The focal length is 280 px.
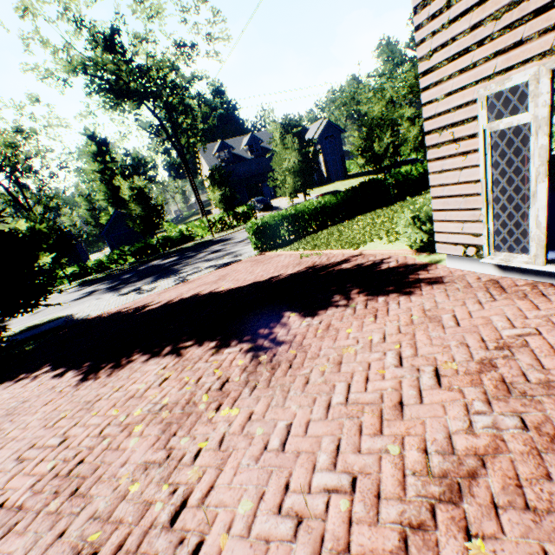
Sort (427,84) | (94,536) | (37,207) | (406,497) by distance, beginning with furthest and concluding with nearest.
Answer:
(37,207)
(427,84)
(94,536)
(406,497)

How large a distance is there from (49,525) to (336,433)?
265cm

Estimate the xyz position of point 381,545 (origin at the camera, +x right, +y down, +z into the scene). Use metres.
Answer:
(0.62, 1.59, 1.65)

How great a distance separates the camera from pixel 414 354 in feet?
10.2

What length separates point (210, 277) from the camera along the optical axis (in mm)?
13008

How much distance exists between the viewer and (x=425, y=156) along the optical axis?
136ft

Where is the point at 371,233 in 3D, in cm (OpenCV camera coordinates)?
(319, -149, 941)

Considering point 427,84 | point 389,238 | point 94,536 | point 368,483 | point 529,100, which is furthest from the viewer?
point 389,238

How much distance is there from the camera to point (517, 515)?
1597 millimetres

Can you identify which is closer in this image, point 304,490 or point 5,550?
point 304,490

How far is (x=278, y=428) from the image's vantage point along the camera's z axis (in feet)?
8.84

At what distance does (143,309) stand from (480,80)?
11.0m

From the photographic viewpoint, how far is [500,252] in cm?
400

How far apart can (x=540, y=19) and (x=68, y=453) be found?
6.93 m

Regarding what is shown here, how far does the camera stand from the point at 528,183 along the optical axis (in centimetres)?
365

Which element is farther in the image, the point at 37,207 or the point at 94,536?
the point at 37,207

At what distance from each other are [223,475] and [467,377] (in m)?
2.39

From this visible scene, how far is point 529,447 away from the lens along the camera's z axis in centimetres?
190

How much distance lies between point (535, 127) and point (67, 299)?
23544 millimetres

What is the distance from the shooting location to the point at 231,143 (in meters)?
46.9

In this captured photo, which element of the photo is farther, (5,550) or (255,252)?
(255,252)

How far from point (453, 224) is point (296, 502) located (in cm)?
435

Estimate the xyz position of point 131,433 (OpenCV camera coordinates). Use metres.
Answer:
(-1.73, 1.85, 3.29)
